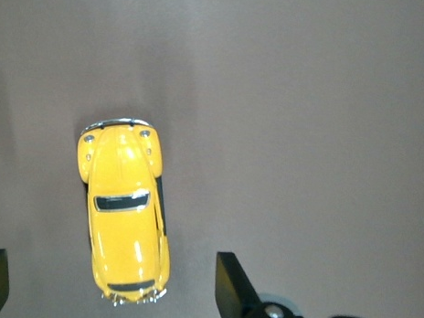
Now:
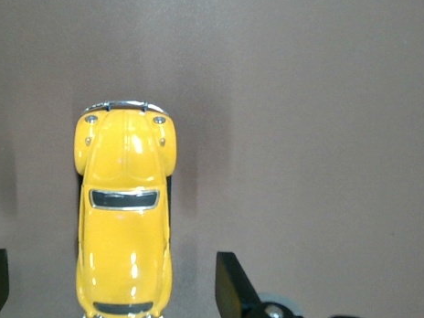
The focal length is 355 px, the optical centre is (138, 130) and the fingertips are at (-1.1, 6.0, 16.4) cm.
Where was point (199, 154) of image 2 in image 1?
[183, 155]
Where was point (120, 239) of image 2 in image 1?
[124, 233]
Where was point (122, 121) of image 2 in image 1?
[115, 137]
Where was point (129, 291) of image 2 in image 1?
[136, 272]
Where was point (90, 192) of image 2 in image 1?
[95, 198]
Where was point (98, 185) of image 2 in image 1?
[100, 192]
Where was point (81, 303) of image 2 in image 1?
[98, 285]
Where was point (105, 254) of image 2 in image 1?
[113, 246]
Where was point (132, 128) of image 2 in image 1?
[123, 142]
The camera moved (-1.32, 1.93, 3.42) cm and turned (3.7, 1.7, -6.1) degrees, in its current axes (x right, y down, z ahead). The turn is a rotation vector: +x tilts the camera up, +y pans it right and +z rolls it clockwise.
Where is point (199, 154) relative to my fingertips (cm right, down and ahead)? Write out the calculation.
Match in image 1: (183, 155)
Lens distortion: small
Without the rotation = (183, 155) rotated by (-3.7, -1.7, 6.1) degrees = (168, 182)
Disparity in x = 168 - 199 = -31 px
Pixels from centre = 168 - 138 = 30 px
Depth = (focal length * move right - pixels from centre * move ahead) / disparity = (355 * (-1.32) - 30 * 3.42) / (-31) = (-468.6 - 102.6) / (-31) = -571.2 / (-31) = 18.4 cm
Right of the camera = (x - centre x) * depth / focal length = (199 - 138) * 18.4 / 355 = 3.2 cm
Down from the camera = (y - centre y) * depth / focal length = (154 - 130) * 18.4 / 355 = 1.2 cm
From the fingertips = (right, down, depth) - fingertips = (3.2, 1.2, 18.4) - (-1.1, 6.0, 16.4) = (4.3, -4.8, 2.0) cm
Between the fingers? no
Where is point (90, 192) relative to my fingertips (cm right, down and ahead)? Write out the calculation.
Match in image 1: (95, 198)
Lens distortion: small
Without the rotation = (95, 198) rotated by (-3.7, -1.7, 6.1) degrees = (75, 217)
Disparity in y = 217 - 192 = 25 px
Pixels from centre = 217 - 130 = 87 px
Depth = (focal length * move down - pixels from centre * move ahead) / disparity = (355 * 1.93 - 87 * 3.42) / 25 = (685.15 - 297.54) / 25 = 387.61 / 25 = 15.5 cm
Right of the camera = (x - centre x) * depth / focal length = (90 - 138) * 15.5 / 355 = -2.1 cm
Down from the camera = (y - centre y) * depth / focal length = (192 - 130) * 15.5 / 355 = 2.7 cm
From the fingertips = (right, down, depth) - fingertips = (-2.1, 2.7, 15.5) - (-1.1, 6.0, 16.4) = (-1.0, -3.3, -0.9) cm
Between the fingers? no
